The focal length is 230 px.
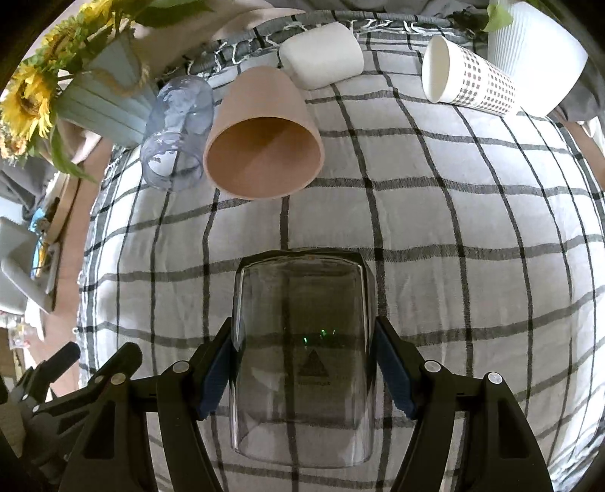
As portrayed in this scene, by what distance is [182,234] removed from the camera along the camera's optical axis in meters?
0.173

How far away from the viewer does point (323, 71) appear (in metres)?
0.161

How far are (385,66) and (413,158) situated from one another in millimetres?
149

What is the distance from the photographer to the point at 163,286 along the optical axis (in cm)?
16.5

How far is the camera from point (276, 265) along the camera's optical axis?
102 mm

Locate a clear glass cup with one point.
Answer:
[302, 352]

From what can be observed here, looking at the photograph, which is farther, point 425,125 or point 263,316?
point 425,125

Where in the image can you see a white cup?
(321, 53)

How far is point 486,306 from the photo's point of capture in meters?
0.113

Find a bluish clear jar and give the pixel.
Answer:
(177,132)

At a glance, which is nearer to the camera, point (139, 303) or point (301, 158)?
point (301, 158)

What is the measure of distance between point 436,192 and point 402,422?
0.153 m

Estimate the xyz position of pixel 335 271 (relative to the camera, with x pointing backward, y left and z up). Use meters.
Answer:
(-0.100, -0.013, -0.005)

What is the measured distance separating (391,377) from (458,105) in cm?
24.4

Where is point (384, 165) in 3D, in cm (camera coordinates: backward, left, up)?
(-15.2, -5.8, 6.8)

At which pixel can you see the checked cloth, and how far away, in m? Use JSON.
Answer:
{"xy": [453, 227], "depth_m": 0.131}

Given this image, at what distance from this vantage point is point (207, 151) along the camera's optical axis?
11.2 cm

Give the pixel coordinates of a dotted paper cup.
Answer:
(465,75)

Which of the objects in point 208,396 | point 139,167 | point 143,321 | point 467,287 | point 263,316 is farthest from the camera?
point 139,167

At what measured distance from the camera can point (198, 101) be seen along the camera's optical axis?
0.159 m

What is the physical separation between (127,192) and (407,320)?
0.315m

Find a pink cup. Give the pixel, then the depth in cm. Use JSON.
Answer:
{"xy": [264, 144], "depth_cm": 15.7}

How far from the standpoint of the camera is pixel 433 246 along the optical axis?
0.131 m
